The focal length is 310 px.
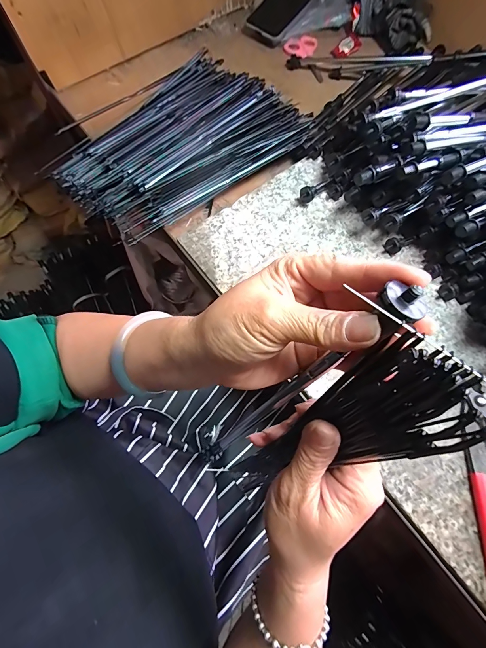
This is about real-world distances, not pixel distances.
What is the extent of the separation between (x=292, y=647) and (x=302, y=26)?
0.808m

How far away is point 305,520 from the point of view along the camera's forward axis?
0.176 m

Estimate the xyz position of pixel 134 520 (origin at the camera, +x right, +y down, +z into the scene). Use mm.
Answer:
(-90, 163, 259)

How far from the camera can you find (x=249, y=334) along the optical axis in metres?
0.160

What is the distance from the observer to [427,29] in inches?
20.33

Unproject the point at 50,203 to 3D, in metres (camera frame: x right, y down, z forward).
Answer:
(-0.711, -0.446, 1.154)

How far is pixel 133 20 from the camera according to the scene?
52.4 cm

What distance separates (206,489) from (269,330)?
32.7 centimetres

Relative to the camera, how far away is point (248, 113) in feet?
1.425

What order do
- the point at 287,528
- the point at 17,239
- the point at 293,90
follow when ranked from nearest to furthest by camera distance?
the point at 287,528
the point at 293,90
the point at 17,239

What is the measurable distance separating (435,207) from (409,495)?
0.991 ft

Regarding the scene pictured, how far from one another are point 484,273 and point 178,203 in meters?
0.383

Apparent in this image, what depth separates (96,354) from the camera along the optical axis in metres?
0.258

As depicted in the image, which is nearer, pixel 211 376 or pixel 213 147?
pixel 211 376

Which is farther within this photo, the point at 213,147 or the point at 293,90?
the point at 293,90

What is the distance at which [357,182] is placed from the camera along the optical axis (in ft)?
1.088

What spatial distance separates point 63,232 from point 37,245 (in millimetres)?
117

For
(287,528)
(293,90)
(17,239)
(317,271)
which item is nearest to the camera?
(317,271)

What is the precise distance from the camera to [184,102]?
17.54 inches

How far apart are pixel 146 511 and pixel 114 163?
39.6 centimetres

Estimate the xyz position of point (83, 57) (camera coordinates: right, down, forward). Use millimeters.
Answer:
(-258, -432, 505)

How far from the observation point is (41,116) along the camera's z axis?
86.1cm

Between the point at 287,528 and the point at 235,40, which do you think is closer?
the point at 287,528
